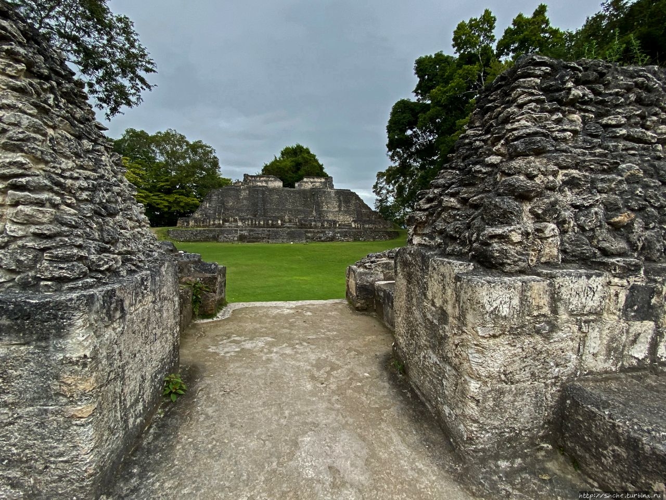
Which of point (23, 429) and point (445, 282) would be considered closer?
point (23, 429)

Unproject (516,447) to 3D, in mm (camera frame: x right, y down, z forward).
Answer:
(1200, 1288, 2031)

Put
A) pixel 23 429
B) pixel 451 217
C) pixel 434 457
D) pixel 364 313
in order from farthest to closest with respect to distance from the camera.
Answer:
pixel 364 313 → pixel 451 217 → pixel 434 457 → pixel 23 429

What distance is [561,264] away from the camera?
210 cm

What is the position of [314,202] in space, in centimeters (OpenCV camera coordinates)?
(-185, -478, 3125)

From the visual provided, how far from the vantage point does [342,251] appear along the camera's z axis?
606 inches

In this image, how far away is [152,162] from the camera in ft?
109

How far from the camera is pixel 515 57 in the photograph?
1362 cm

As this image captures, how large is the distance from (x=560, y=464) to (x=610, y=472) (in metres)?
0.29

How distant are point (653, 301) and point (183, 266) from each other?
600 cm

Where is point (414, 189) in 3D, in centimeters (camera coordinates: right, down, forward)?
(458, -336, 1741)

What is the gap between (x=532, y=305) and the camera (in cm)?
195

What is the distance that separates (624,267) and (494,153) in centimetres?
119

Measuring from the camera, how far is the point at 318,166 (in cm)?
4866

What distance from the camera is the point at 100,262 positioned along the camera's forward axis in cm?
191

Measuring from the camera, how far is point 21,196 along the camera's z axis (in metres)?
1.67

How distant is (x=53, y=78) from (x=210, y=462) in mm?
2787

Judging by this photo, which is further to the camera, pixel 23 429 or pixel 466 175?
pixel 466 175

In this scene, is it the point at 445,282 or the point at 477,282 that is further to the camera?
the point at 445,282

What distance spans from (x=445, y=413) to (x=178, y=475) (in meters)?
1.83

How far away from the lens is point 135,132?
33344 millimetres

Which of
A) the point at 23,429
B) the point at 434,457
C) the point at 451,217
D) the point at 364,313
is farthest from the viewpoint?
the point at 364,313

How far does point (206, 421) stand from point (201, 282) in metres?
2.99
